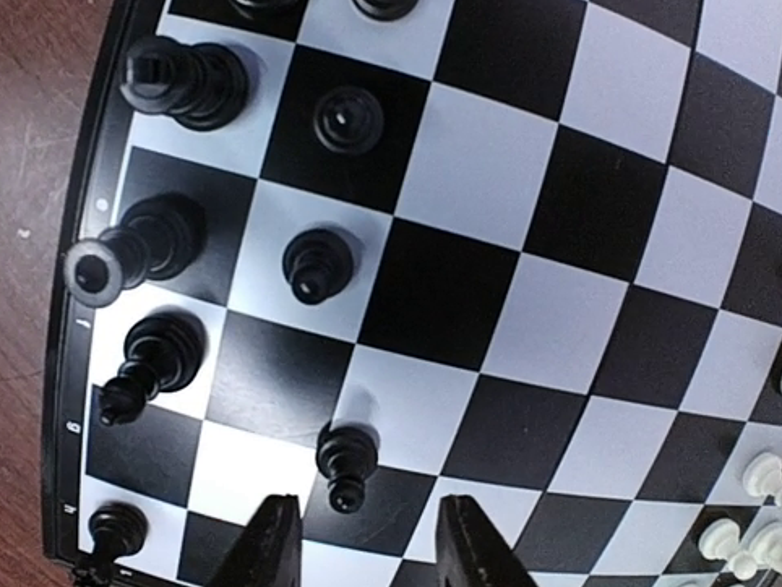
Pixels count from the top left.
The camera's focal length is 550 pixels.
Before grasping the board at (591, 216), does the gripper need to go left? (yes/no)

no

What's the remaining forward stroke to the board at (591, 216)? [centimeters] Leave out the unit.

5.4

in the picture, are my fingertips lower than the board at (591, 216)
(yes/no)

yes

